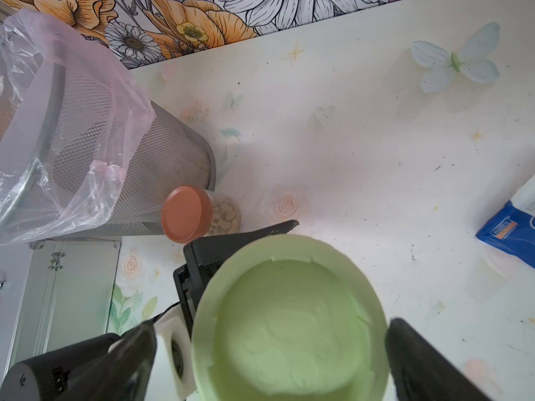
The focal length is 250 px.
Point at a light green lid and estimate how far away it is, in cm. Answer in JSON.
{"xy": [290, 325], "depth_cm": 10.5}
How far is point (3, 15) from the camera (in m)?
0.523
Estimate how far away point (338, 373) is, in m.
0.100
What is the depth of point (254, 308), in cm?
10.6
